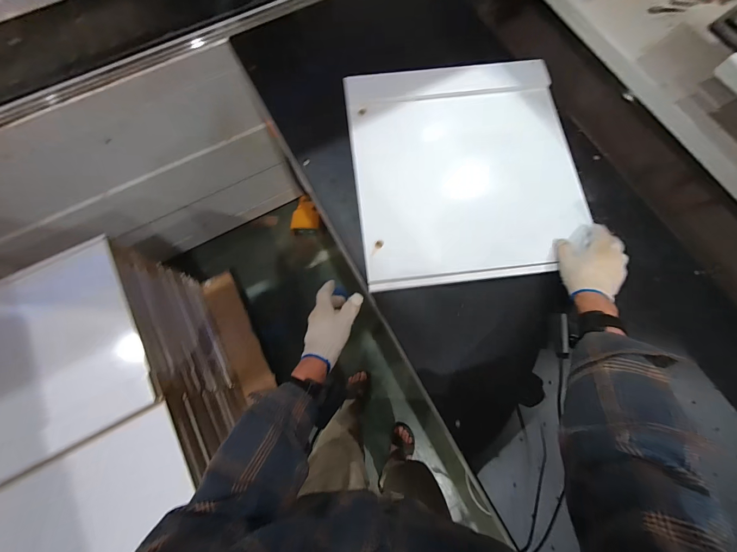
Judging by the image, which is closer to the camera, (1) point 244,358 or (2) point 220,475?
(2) point 220,475

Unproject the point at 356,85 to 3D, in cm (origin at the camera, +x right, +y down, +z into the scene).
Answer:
(-2.8, -43.3, 71.4)

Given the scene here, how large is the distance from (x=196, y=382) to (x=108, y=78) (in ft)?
2.870

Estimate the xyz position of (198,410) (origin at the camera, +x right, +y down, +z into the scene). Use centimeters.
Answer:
(-50.8, 40.2, 94.2)

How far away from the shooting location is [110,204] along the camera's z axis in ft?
3.794

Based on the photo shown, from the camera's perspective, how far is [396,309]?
0.612 meters

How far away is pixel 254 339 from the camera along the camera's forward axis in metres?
1.383

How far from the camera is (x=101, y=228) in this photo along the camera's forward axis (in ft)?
4.042

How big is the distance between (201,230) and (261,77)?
0.994 meters

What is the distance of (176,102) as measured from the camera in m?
0.956

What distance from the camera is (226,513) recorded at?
1.169 ft

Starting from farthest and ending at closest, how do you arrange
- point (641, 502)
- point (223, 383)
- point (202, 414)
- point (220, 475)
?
point (223, 383) → point (202, 414) → point (220, 475) → point (641, 502)

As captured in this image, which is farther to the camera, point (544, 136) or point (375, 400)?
point (375, 400)

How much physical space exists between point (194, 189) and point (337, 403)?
1.081 m

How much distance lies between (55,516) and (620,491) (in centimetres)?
114.1

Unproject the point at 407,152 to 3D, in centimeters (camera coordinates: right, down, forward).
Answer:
(8.6, -26.8, 68.5)

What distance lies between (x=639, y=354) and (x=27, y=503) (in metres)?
1.292

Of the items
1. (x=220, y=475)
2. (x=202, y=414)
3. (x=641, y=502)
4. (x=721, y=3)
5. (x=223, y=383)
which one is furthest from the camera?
(x=223, y=383)

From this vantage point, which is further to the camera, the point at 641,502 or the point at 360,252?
the point at 360,252

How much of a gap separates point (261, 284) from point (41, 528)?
1060mm

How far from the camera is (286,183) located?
144.7cm

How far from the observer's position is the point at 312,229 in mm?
1580

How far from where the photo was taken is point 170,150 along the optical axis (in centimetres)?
107.7
